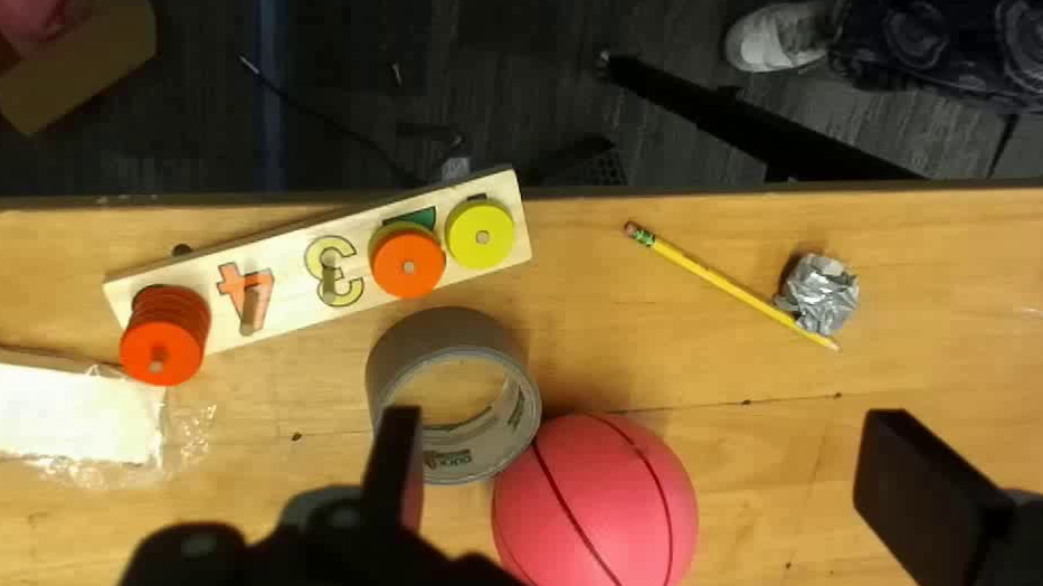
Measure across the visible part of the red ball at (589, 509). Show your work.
Physical span ≈ 10.9 cm
Edges: (523, 453), (675, 583)
Apparent span = √((675 − 523)² + (583 − 453)²) = 200 px
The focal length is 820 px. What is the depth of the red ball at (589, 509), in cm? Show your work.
Distance = focal length × physical span / apparent span = 820 × 10.9 / 200 = 44.7 cm
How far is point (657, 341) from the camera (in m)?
0.506
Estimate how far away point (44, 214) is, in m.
0.400
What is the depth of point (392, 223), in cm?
42.8
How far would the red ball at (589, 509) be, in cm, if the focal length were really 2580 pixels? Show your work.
Distance = focal length × physical span / apparent span = 2580 × 10.9 / 200 = 140.6 cm
